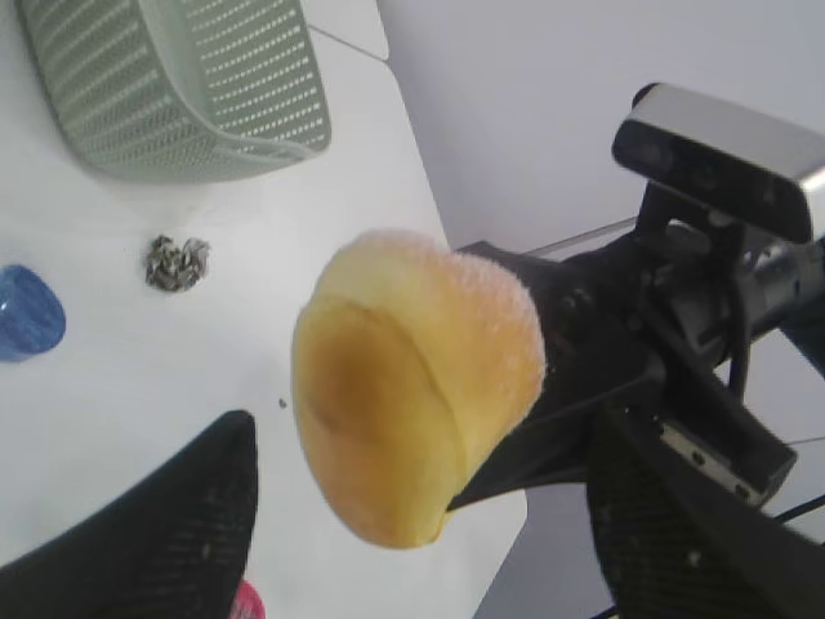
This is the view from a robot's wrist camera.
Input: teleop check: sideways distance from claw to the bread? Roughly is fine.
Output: Left by 1 mm
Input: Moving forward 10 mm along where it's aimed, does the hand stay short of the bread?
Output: Yes
